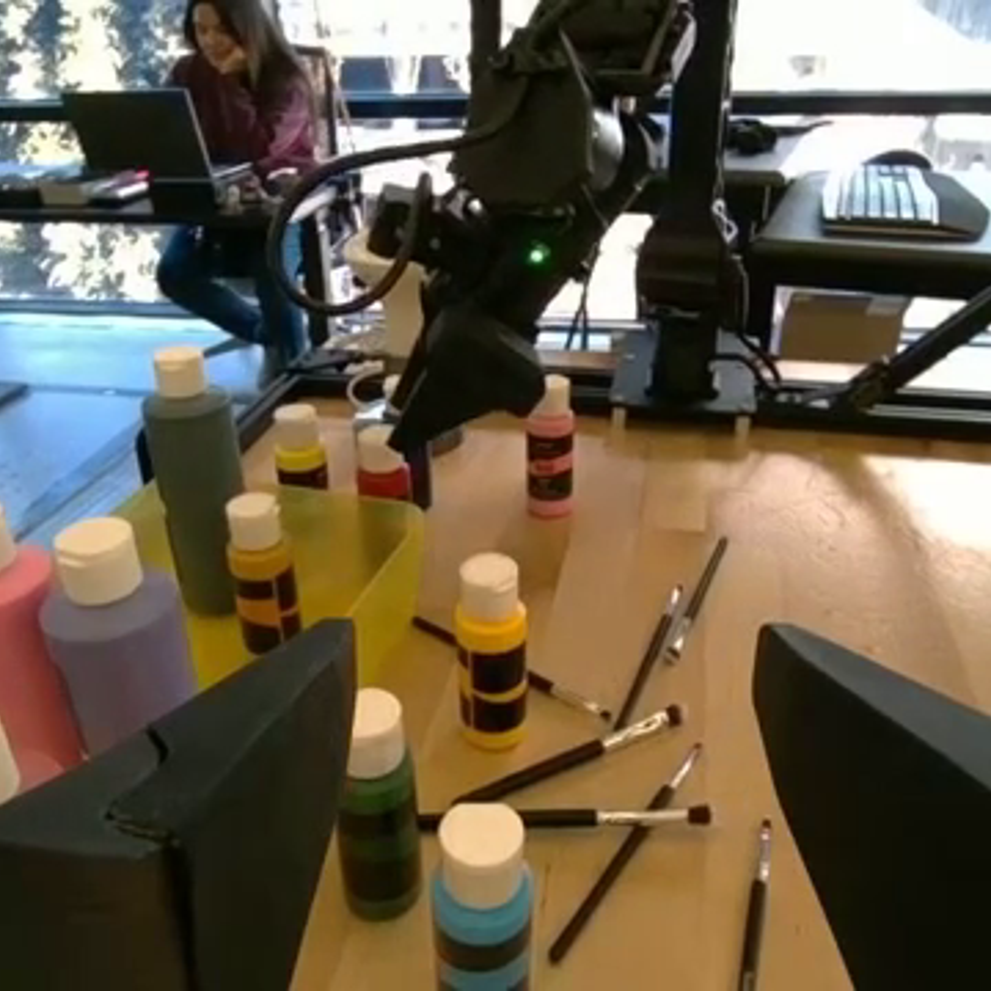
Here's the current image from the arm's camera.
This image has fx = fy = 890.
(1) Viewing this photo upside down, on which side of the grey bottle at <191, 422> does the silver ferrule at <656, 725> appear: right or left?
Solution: left
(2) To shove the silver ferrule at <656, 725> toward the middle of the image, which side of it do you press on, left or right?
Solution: right
